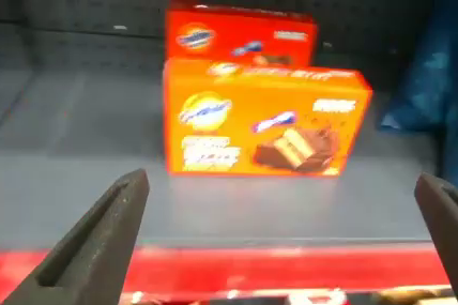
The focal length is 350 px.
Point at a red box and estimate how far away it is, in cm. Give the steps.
Position in the image: (231, 33)
Edge pixels: (167, 29), (314, 40)
Size in pixels = sqrt((314 - 167)^2 + (40 - 29)^2) = 147 px
Real size ≈ 16.6 cm
Distance from the camera = focal length * real size / size in pixels = 350 * 16.6 / 147 = 39.5 cm
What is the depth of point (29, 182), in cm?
30.7
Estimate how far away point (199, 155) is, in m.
0.325
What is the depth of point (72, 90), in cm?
41.9
